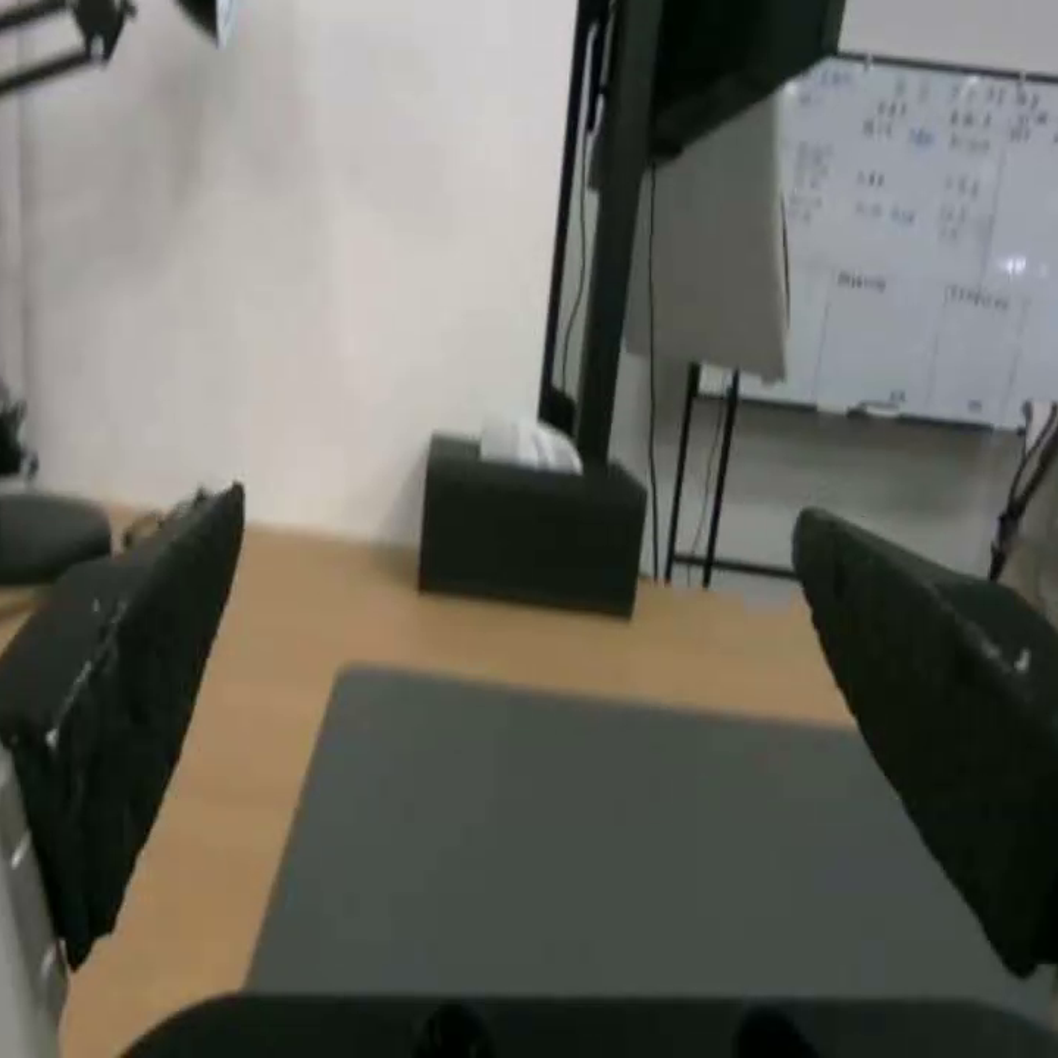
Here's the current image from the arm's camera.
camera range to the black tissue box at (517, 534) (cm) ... 65.1
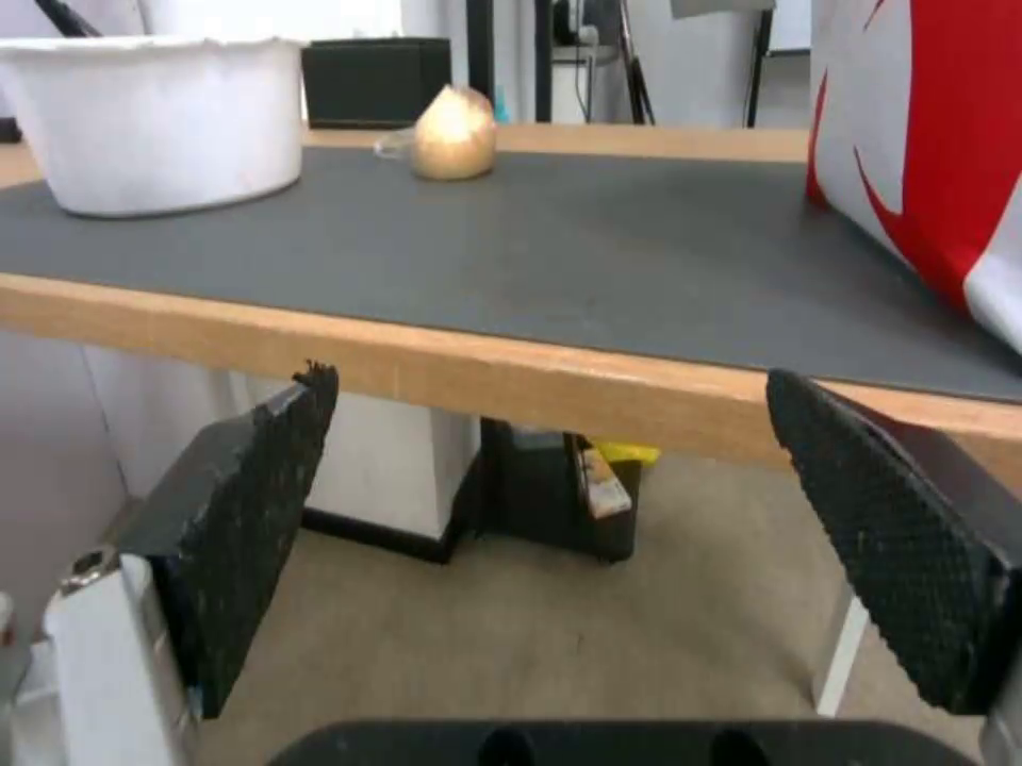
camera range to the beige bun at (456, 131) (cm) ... 46.8
